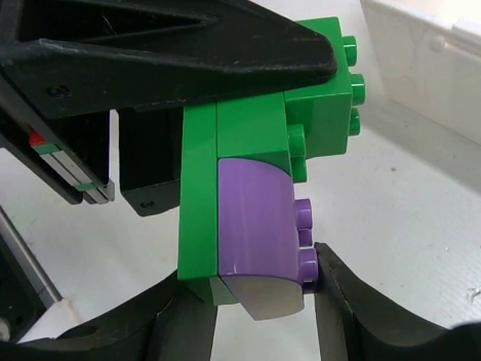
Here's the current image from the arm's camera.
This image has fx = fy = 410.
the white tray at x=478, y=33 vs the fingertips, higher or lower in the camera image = higher
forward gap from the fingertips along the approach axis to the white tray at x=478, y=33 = 8.1 centimeters
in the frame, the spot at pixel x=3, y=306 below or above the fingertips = below
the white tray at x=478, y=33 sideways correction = right: 8.9 centimeters
